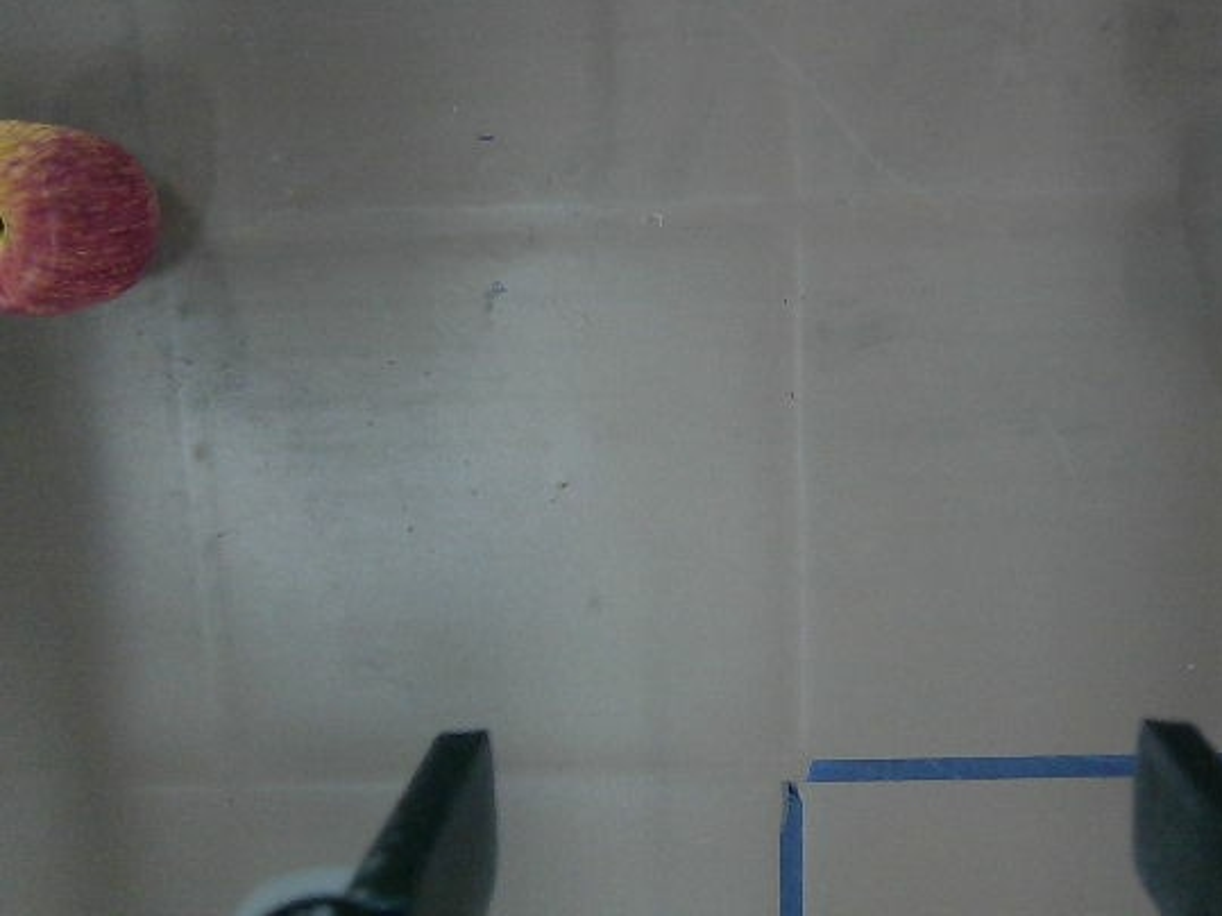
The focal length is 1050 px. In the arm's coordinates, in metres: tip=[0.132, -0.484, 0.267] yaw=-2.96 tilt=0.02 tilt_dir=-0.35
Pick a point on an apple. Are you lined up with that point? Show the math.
Apple: at (78, 200)
Going straight down, the gripper lands at: (774, 448)
Gap right in the image ≈ -0.240 m
Gap up in the image ≈ 0.102 m
Image right, in the arm's axes = (cos(yaw), sin(yaw)) = (cos(-2.96), sin(-2.96)) = (-0.984, -0.181)
Image up, in the arm's axes = (-sin(yaw), cos(yaw)) = (0.181, -0.984)
Move = gap right · image right + gap up · image up = -0.240 · (-0.984, -0.181) + 0.102 · (0.181, -0.984) = (0.255, -0.057) m
Target = tip + move = (0.132, -0.484) + (0.255, -0.057) = (0.387, -0.541) m
Distance to move = √(0.255² + (-0.057)²) = 0.261 m
Lined up (within 0.02 m)? 0.261 ≥ 0.02, so no
